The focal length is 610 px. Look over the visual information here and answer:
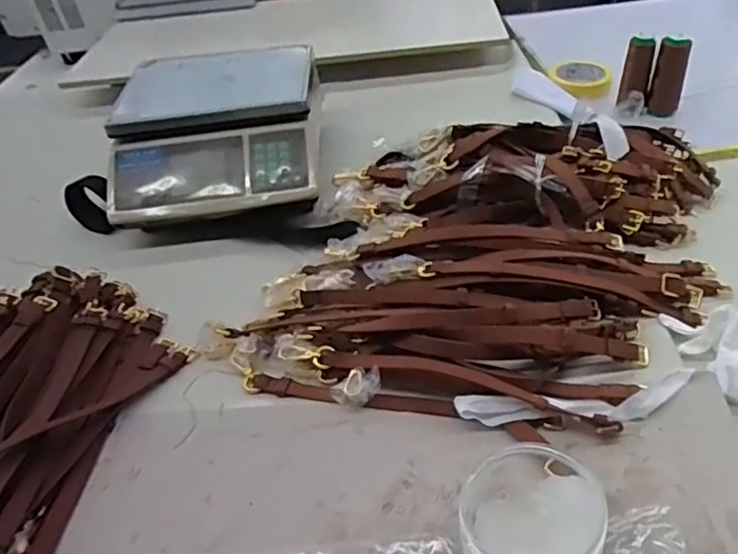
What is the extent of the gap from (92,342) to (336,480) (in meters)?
0.310

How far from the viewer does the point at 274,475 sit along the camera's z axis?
0.528 m

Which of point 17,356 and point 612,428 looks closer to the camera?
point 612,428

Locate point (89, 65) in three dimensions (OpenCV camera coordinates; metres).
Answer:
(-0.550, -0.419, 1.313)

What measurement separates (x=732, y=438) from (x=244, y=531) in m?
0.402

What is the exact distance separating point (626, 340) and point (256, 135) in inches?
20.98

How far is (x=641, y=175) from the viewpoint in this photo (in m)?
0.700

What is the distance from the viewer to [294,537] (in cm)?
48.5

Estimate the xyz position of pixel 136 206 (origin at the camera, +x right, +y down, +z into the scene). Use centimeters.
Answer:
(-28.4, -8.5, 80.1)

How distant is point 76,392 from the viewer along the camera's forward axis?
612 millimetres

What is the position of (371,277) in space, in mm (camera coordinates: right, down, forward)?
(6, 2, 656)

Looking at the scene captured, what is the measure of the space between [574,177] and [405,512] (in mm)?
425

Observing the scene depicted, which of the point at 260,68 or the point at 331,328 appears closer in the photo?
the point at 331,328

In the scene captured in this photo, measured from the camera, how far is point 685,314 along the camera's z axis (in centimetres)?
58.7

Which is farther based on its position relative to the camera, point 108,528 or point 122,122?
point 122,122

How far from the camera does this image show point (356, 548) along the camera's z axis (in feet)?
1.478

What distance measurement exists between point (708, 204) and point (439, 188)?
1.131ft

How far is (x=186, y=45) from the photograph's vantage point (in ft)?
4.652

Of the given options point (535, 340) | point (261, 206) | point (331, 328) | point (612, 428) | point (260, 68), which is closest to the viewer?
point (612, 428)

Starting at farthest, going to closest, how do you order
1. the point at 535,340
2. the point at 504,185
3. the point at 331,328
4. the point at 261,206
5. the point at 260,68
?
the point at 260,68 > the point at 261,206 > the point at 504,185 > the point at 331,328 > the point at 535,340

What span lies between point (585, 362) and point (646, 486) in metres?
0.134

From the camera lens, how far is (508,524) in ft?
1.443

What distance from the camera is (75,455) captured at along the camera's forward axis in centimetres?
56.0
